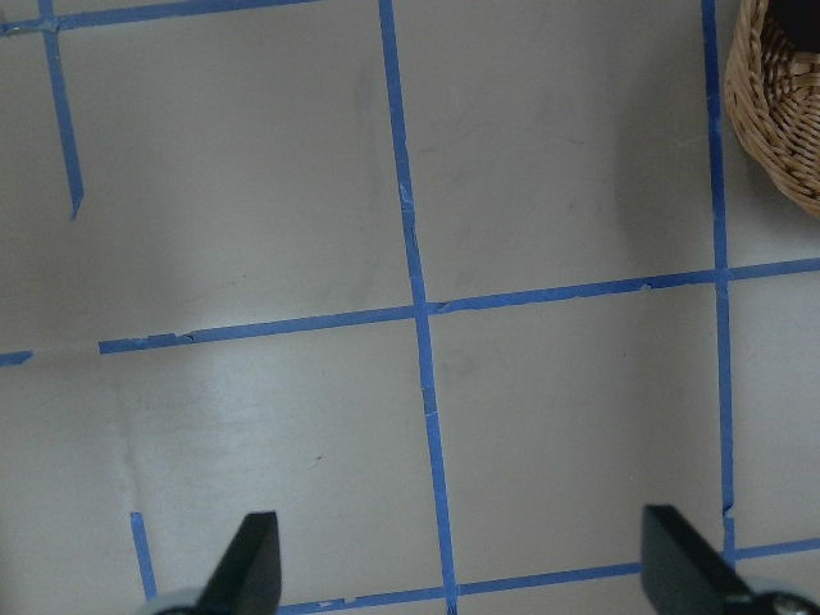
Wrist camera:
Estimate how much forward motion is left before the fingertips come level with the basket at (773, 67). 29.2cm
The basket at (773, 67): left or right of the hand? right
